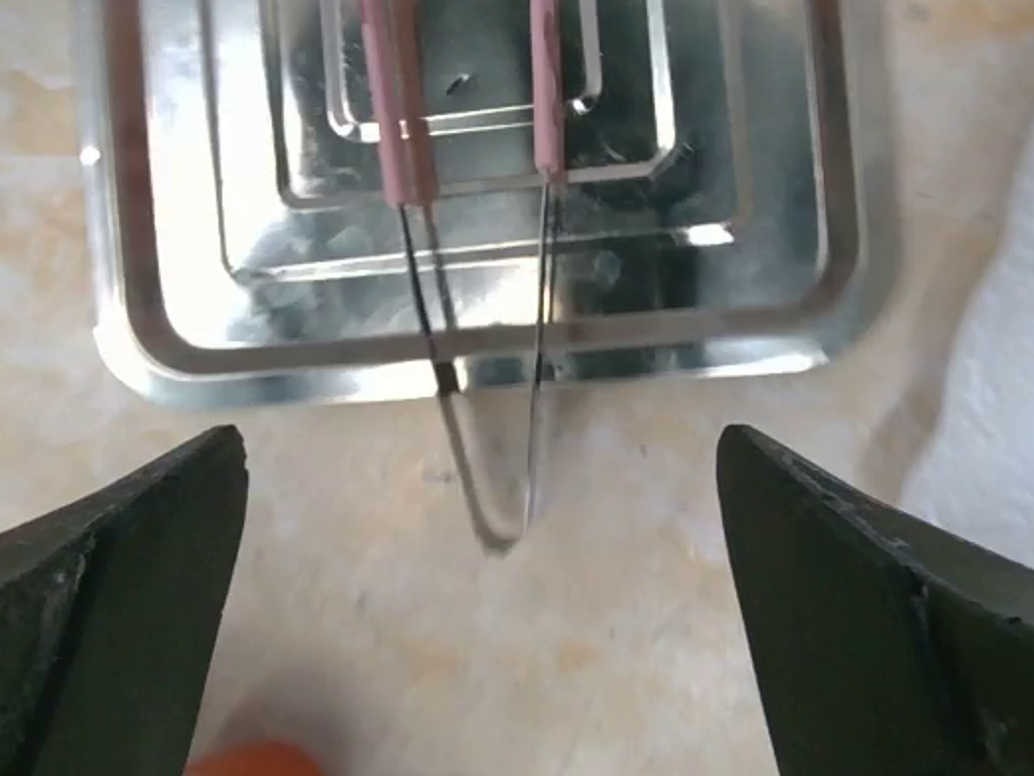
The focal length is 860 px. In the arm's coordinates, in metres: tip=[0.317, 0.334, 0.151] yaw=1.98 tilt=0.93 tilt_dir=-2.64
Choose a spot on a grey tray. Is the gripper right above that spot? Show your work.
Grey tray: pixel (723, 247)
Going straight down, the gripper lands at: (538, 407)
Error right in the image ≈ 0.059 m
Error up in the image ≈ 0.052 m
Image right, in the arm's axes = (cos(yaw), sin(yaw)) = (cos(1.98), sin(1.98)) = (-0.398, 0.917)
Image up, in the arm's axes = (-sin(yaw), cos(yaw)) = (-0.917, -0.398)
Move = error right * image right + error up * image up = 0.059 * (-0.398, 0.917) + 0.052 * (-0.917, -0.398) = (-0.071, 0.033) m
Target = tip + move = (0.317, 0.334) + (-0.071, 0.033) = (0.246, 0.367) m
Distance to move = sqrt((-0.071)^2 + 0.033^2) = 0.078 m
Lined up (within 0.02 m)? 0.078 >= 0.02, so no
